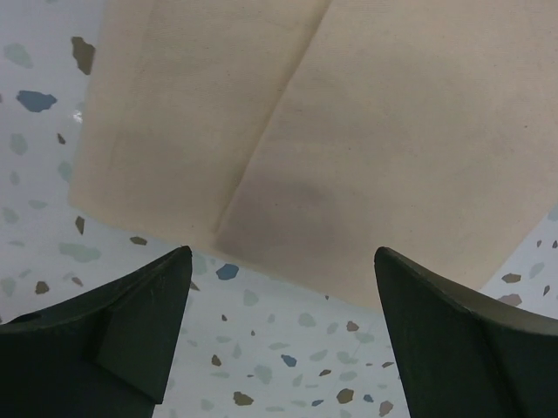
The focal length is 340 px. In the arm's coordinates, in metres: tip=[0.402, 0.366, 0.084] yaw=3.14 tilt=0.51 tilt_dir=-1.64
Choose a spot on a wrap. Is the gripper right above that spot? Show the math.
Wrap: at (349, 131)
Going straight down, the gripper lands at: (281, 226)
Gap right in the image ~ 0.033 m
Gap up in the image ~ 0.049 m
Image right, in the arm's axes = (cos(yaw), sin(yaw)) = (cos(3.14), sin(3.14)) = (-1.000, 0.002)
Image up, in the arm's axes = (-sin(yaw), cos(yaw)) = (-0.002, -1.000)
Move = gap right * image right + gap up * image up = 0.033 * (-1.000, 0.002) + 0.049 * (-0.002, -1.000) = (-0.033, -0.049) m
Target = tip + move = (0.402, 0.366) + (-0.033, -0.049) = (0.369, 0.317) m
Distance to move = sqrt((-0.033)**2 + (-0.049)**2) = 0.059 m
Lined up (within 0.02 m)? 0.059 >= 0.02, so no
